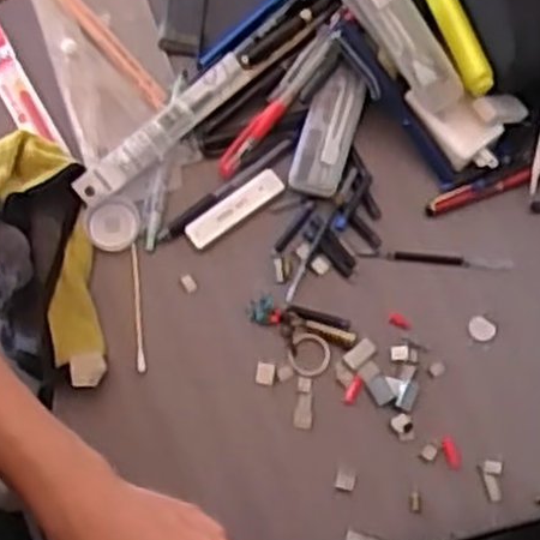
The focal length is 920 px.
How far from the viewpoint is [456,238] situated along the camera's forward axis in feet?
2.264

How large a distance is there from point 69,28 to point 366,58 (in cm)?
22.6

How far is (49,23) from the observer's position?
719 mm

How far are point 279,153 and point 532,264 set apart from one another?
200 mm

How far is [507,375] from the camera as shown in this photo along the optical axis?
0.664 metres

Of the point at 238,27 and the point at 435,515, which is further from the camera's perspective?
the point at 238,27

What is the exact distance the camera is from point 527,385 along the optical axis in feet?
2.170

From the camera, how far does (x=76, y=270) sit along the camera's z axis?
64.7 cm

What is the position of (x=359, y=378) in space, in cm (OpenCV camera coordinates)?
(6.3, 7.7, 65.8)

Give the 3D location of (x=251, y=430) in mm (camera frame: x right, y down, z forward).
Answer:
(-13, 112, 643)

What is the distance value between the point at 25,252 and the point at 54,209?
0.151 ft

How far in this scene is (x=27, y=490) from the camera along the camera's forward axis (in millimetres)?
441

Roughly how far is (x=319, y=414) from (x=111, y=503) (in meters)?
0.228

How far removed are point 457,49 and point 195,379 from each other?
0.291m

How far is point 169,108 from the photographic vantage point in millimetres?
684

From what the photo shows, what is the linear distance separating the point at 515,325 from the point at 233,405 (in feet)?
0.687

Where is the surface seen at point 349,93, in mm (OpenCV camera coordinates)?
(56, -126, 690)

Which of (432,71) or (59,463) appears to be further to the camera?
(432,71)

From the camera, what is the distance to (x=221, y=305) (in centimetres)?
66.5

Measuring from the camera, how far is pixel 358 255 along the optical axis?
0.680 metres

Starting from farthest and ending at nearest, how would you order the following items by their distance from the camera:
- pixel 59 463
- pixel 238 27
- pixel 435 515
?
pixel 238 27
pixel 435 515
pixel 59 463

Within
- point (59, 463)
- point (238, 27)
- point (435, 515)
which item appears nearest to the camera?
point (59, 463)

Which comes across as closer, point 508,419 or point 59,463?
point 59,463
